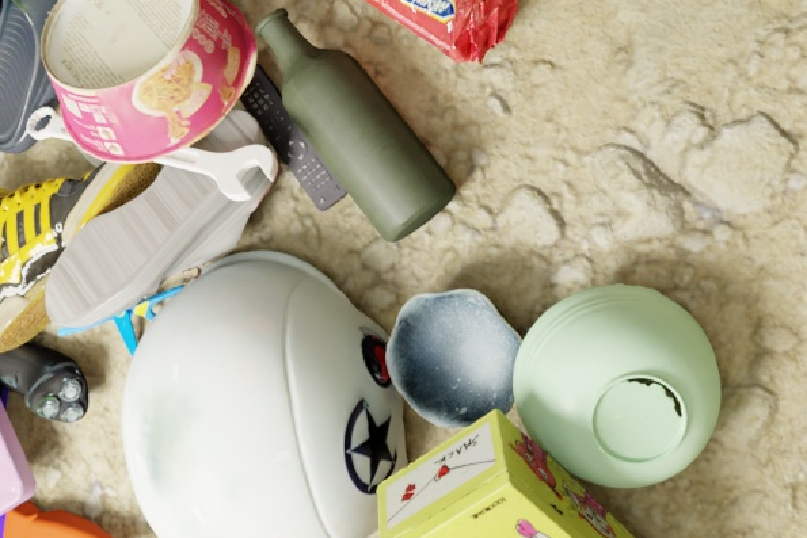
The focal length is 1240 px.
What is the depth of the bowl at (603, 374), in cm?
88.6
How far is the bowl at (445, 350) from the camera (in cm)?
96.9
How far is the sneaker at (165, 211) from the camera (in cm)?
103.5
